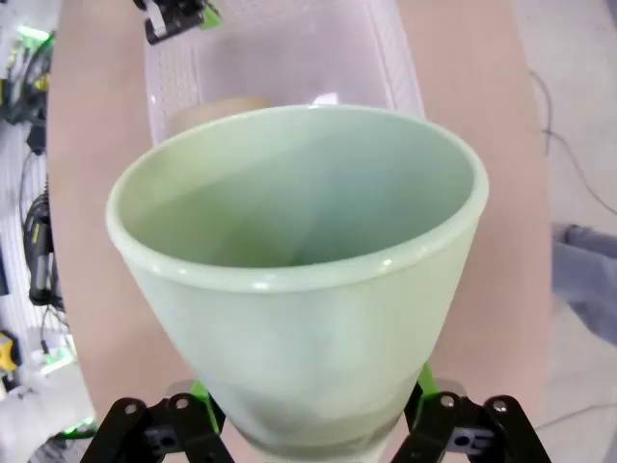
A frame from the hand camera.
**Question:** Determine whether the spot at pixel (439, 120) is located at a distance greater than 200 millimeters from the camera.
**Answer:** Yes

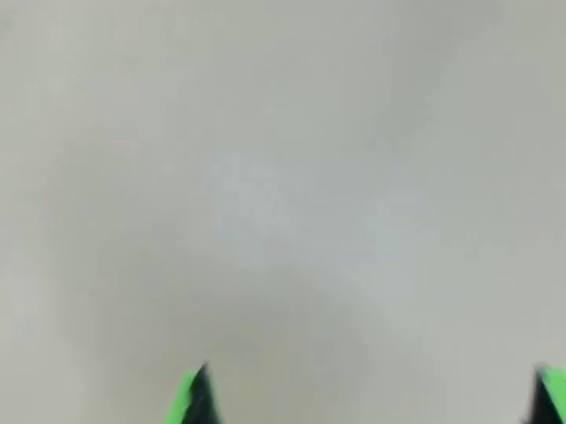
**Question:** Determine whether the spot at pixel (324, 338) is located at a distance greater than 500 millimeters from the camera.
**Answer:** No

